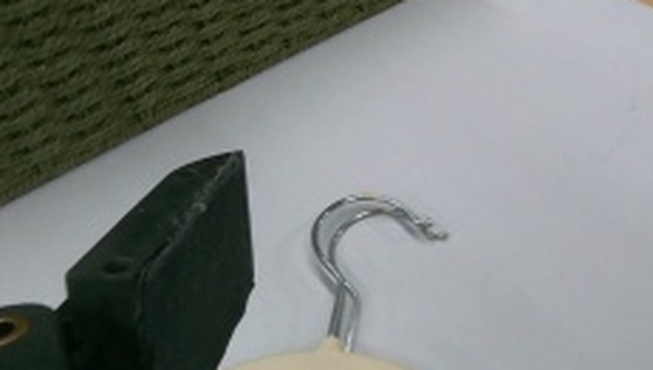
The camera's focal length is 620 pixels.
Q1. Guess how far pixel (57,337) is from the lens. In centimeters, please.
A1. 6.7 cm

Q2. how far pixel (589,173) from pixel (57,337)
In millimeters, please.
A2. 270 mm

